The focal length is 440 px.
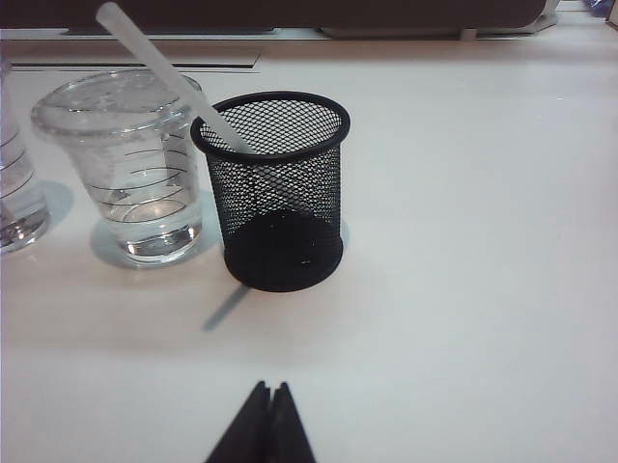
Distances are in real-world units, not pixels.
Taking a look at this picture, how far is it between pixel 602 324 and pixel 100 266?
1.041ft

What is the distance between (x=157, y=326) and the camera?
10.25 inches

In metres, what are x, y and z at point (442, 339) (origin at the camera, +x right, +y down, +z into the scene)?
(0.073, 0.062, 0.249)

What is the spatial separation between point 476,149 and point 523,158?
43 mm

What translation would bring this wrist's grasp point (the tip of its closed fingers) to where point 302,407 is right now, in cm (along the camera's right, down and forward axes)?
(0.3, 5.1, 12.3)

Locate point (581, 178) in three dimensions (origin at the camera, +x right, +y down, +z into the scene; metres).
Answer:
(0.229, -0.044, 0.378)

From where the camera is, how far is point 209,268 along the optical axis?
29.8 cm

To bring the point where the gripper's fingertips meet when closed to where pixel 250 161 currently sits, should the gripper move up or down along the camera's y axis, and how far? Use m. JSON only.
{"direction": "up", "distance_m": 0.072}

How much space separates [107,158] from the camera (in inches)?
9.57

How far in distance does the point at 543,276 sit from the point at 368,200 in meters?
0.138

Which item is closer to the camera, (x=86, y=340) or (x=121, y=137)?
(x=121, y=137)

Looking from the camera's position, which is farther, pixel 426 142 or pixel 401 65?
pixel 401 65

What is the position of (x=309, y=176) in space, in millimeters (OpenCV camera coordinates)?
(-3, -29, 236)

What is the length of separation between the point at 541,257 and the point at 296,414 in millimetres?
200

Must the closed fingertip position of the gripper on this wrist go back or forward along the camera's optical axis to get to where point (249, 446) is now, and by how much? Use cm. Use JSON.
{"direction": "back", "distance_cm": 1.8}

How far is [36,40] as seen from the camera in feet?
2.432

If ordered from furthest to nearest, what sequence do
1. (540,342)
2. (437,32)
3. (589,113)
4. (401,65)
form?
(437,32), (401,65), (589,113), (540,342)

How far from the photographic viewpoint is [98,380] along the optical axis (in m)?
0.233

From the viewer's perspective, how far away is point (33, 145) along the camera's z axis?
0.442 meters

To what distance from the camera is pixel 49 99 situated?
0.255m

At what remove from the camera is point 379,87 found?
0.551m

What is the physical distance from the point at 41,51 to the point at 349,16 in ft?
1.600

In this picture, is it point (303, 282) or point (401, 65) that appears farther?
point (401, 65)

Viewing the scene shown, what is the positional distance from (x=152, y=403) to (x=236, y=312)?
68 millimetres

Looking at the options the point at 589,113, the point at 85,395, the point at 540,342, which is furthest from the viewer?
the point at 589,113

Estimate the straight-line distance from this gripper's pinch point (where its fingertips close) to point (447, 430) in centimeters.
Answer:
14.5

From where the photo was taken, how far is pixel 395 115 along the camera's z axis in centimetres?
48.6
